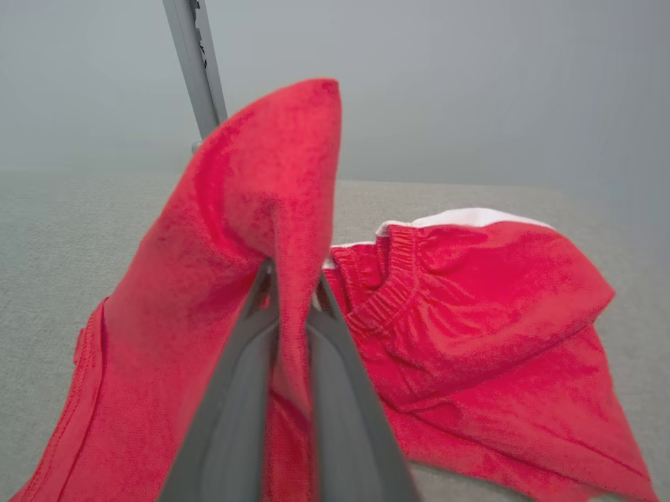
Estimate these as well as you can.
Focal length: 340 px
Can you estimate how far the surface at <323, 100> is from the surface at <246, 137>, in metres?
0.025
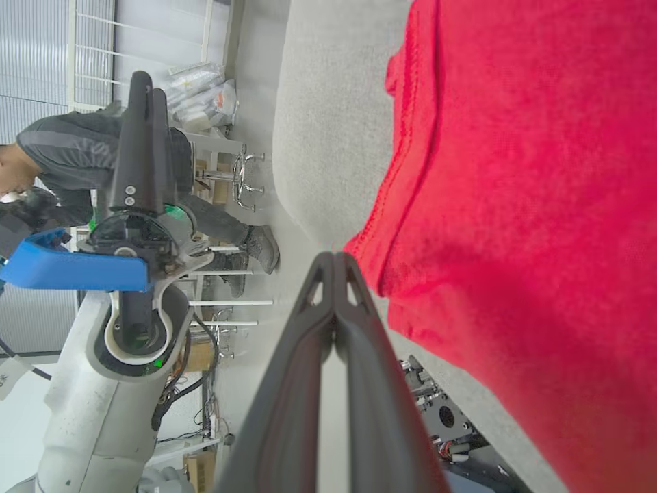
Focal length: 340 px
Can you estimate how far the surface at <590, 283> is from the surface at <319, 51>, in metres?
0.237
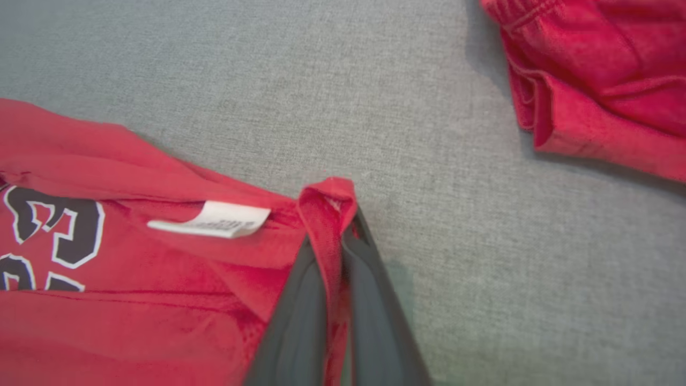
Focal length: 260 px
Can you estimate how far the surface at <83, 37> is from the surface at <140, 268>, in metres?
0.218
